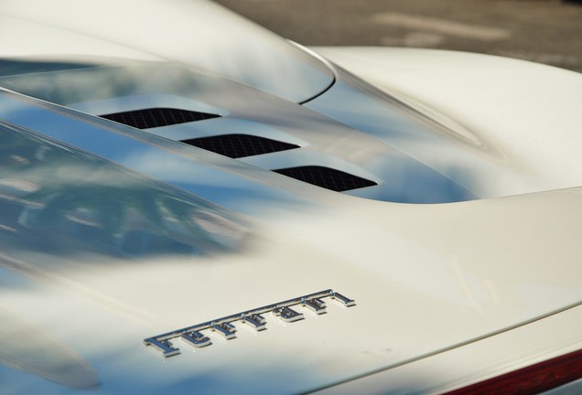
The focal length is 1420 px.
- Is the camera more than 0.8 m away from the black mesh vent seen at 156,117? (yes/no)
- Yes
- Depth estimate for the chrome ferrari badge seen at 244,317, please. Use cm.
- Roughly 118.1 cm
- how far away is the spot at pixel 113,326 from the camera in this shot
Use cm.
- Roughly 115.7 cm
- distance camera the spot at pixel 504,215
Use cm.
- Roughly 138.0 cm
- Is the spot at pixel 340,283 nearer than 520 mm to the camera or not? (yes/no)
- No
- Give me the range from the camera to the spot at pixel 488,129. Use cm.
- Roughly 199.3 cm
